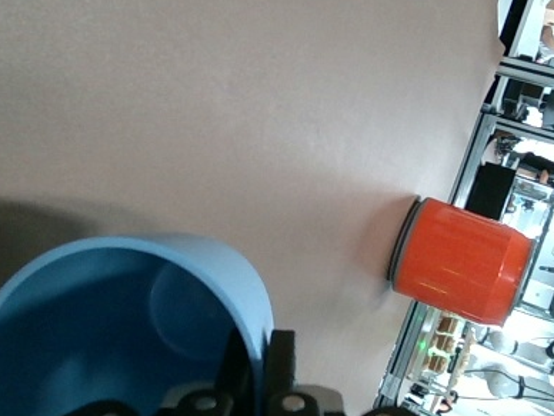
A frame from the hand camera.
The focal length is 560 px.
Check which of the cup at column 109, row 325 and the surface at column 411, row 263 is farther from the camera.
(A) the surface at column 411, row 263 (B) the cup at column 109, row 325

(A)

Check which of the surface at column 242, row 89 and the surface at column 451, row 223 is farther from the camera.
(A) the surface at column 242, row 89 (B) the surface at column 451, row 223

(B)

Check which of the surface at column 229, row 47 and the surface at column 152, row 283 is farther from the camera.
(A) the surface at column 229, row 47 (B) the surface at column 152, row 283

(A)

